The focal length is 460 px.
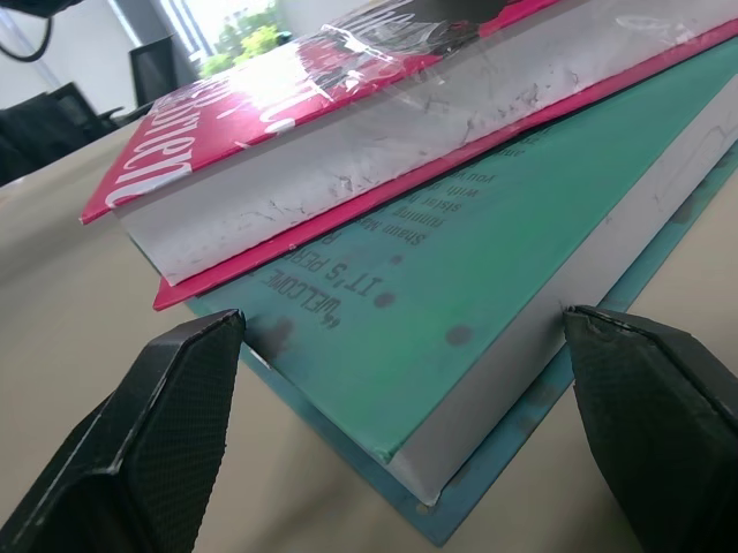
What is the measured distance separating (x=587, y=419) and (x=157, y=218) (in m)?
0.122

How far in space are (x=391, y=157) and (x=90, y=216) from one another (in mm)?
92

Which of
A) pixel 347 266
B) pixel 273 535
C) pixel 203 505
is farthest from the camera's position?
pixel 347 266

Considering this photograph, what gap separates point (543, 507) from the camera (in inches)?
3.19

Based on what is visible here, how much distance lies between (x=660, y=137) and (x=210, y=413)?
127mm

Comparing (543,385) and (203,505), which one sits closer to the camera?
(203,505)

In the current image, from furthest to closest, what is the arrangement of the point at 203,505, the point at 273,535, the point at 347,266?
the point at 347,266 > the point at 273,535 > the point at 203,505

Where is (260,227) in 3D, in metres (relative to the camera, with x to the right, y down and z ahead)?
(-0.034, -0.016, 0.150)

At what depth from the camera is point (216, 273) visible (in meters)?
0.151

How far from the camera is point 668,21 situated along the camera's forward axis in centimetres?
14.5

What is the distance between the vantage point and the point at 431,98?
0.457 ft

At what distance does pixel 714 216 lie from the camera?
0.120 meters

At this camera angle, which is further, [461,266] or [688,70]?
[688,70]

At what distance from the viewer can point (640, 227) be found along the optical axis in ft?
0.367

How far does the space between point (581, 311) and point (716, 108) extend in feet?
0.296

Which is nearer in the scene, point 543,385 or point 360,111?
point 543,385

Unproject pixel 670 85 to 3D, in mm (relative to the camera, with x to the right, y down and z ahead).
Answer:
(96, -60, 140)

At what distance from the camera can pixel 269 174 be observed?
0.142m

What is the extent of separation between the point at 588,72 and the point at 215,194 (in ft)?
0.412

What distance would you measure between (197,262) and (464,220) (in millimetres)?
87

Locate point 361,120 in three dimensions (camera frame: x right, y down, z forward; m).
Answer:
(0.000, -0.048, 0.140)

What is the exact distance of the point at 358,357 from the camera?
0.288 ft

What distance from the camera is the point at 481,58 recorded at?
0.444 feet
